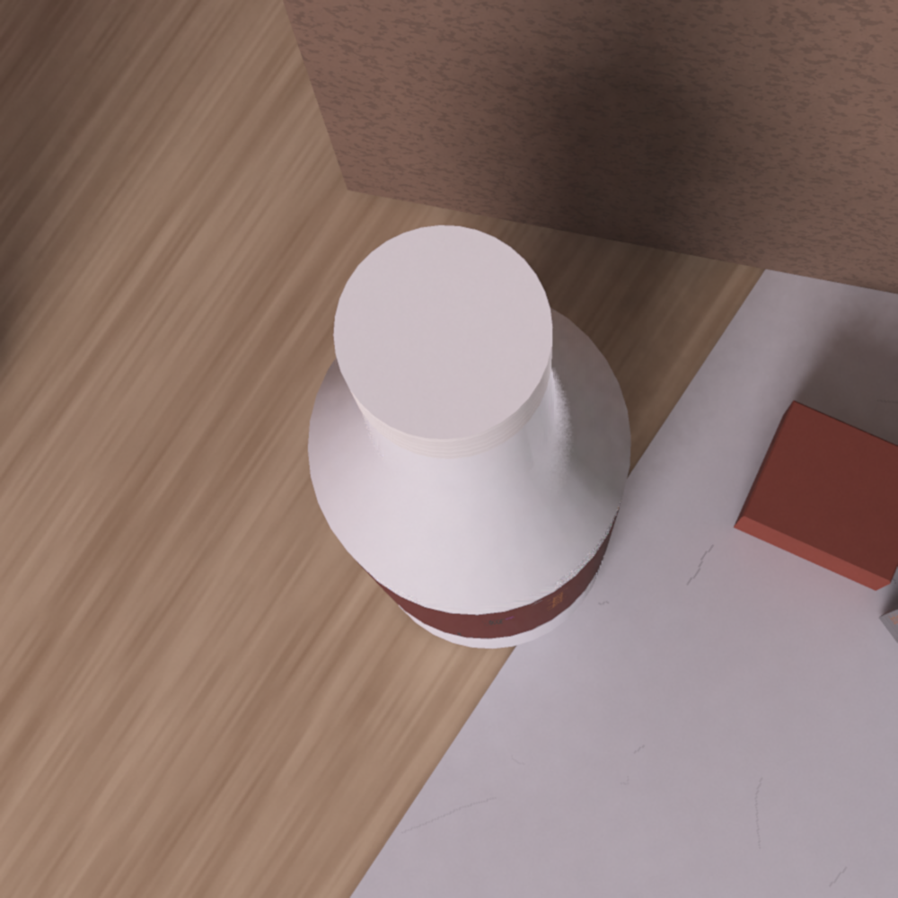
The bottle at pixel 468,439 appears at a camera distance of 10.2 in.
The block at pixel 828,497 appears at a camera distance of 18.2 in.
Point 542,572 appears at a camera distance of 13.4 in.
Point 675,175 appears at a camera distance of 17.1 in.
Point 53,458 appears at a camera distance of 19.5 in.
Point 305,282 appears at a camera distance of 19.7 in.
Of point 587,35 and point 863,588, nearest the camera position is point 587,35.
